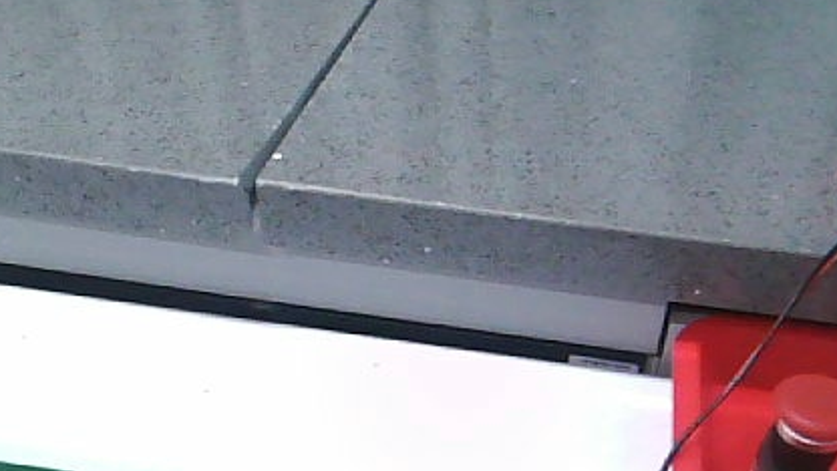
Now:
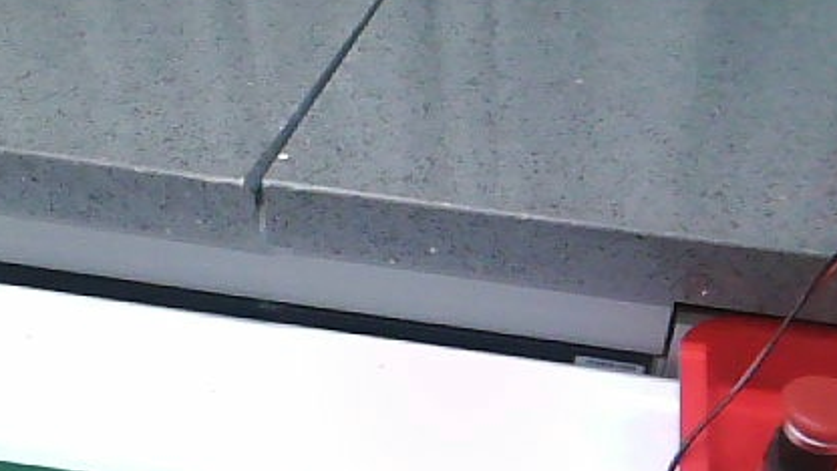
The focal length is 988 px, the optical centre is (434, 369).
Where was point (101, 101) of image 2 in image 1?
[95, 101]
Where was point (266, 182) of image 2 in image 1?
[260, 181]
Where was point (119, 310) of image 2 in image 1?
[114, 310]
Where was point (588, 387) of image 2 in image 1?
[583, 386]
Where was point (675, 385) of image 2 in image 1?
[668, 384]
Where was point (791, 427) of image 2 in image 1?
[784, 426]
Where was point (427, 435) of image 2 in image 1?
[422, 435]
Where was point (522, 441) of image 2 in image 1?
[516, 440]
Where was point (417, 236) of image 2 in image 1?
[411, 235]
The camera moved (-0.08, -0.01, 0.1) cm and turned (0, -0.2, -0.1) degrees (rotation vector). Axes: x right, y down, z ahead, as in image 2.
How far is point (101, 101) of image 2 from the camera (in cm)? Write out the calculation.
Match in image 1: (95, 101)
Lens distortion: small
Corrected for the turn = (95, 101) rotated by (0, 0.2, 0.1) degrees = (99, 101)
Parallax in x = 99 - 101 = -2 px, too small to triangulate
Depth: about 56.3 cm
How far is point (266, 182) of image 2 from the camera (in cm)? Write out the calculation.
Match in image 1: (260, 181)
Lens distortion: small
Corrected for the turn = (260, 181) rotated by (0, 0.2, 0.1) degrees = (264, 181)
Parallax in x = 264 - 266 = -2 px, too small to triangulate
Depth: about 50.3 cm
